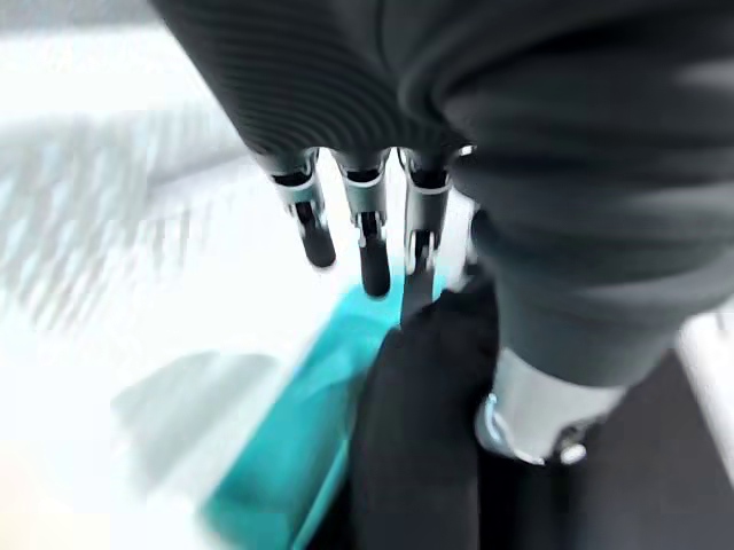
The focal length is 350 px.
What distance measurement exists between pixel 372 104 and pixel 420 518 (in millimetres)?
110

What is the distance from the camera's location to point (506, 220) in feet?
0.200

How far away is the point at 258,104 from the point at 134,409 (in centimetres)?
22.4

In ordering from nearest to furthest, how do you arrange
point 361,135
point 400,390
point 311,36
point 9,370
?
point 311,36 < point 361,135 < point 400,390 < point 9,370

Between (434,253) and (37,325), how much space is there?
22.7 cm

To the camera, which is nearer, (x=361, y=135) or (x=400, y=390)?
(x=361, y=135)

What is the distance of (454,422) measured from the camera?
0.107 m

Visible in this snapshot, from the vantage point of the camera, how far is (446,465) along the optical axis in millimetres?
103

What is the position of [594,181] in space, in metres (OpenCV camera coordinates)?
(0.032, -0.015, 0.051)

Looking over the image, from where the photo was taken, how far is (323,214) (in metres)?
0.139

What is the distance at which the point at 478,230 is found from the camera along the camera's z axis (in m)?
0.069

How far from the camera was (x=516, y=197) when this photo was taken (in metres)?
0.058

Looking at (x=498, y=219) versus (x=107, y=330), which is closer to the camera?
(x=498, y=219)

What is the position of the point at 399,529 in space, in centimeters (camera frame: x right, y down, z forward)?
(0.7, 7.2, 10.3)

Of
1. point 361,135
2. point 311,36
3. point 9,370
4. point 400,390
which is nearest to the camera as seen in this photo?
point 311,36

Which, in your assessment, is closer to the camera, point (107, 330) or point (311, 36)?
point (311, 36)

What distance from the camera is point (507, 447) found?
0.091 meters

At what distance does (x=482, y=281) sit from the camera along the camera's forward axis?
5.32 inches

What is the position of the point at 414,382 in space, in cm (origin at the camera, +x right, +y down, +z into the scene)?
(1.3, 3.3, 11.7)

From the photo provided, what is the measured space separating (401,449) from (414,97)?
0.098 m

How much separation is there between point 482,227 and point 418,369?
0.065 meters

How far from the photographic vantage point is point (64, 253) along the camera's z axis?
20.3cm

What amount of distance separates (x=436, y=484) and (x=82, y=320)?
0.224 metres
